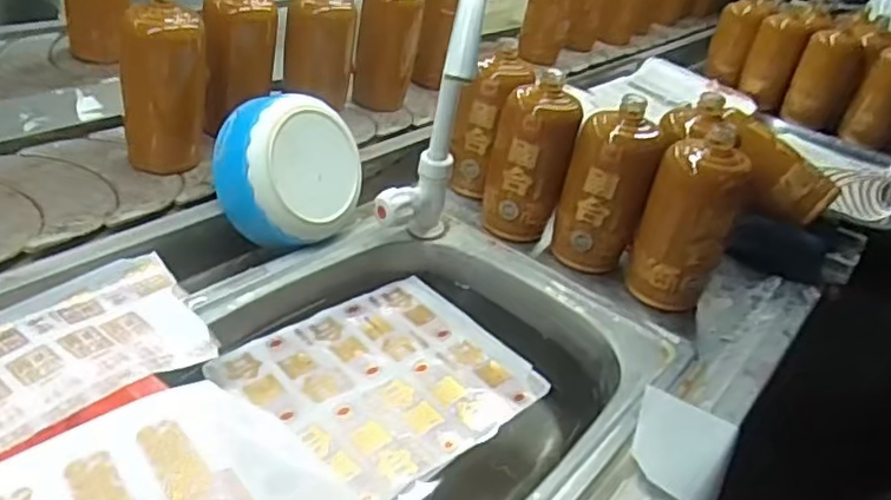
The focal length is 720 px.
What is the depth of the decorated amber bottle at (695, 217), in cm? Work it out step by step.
Edge pixels: (723, 122), (658, 309)
Physical span ≈ 19.4 cm
Span in the image = sqrt((723 - 658)^2 + (309 - 122)^2) = 198 px
Depth = focal length * physical span / span in the image = 720 * 19.4 / 198 = 70.5 cm
